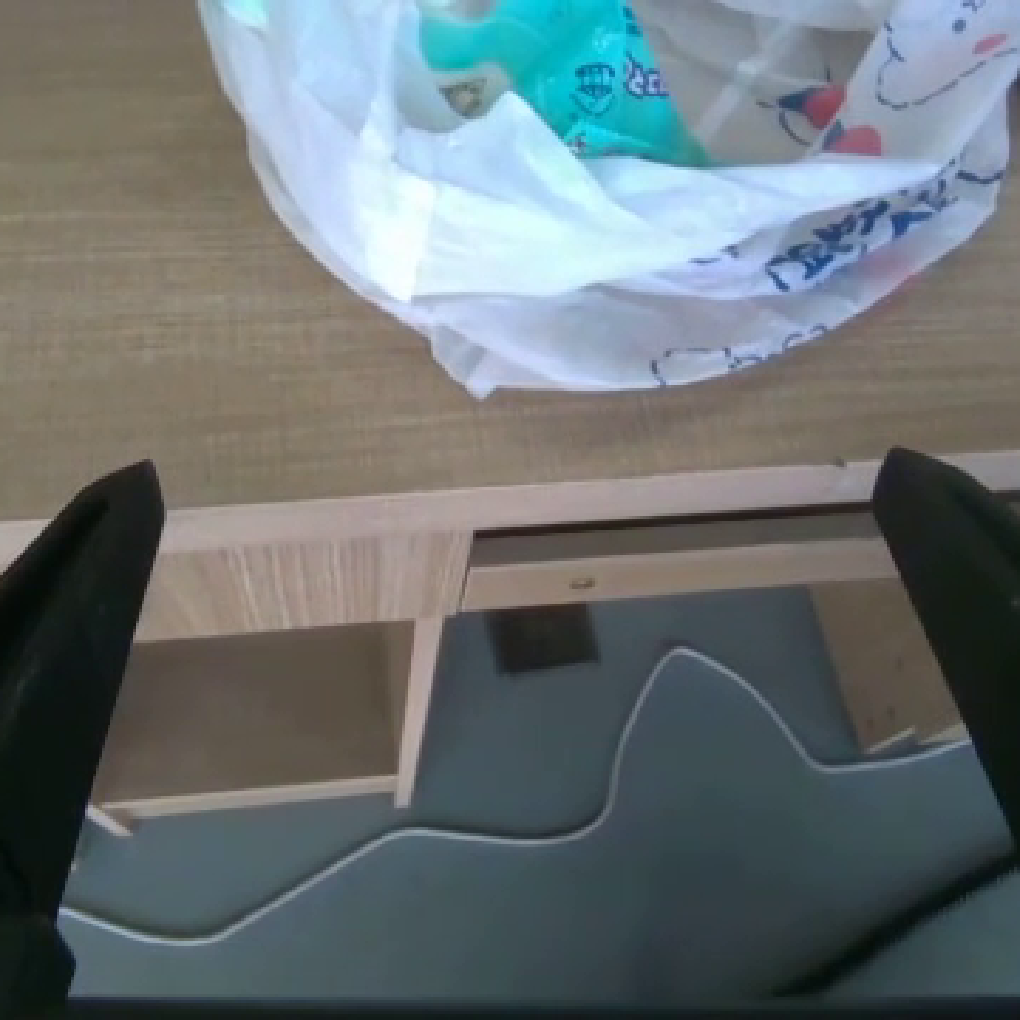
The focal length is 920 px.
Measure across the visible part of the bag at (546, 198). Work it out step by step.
Actual span ~ 27.2 cm
Endpoints: (270, 198), (995, 198)
Span in the image = 995 - 270 = 725 px
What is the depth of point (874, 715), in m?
0.98
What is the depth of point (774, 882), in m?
0.92
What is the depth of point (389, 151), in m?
0.27
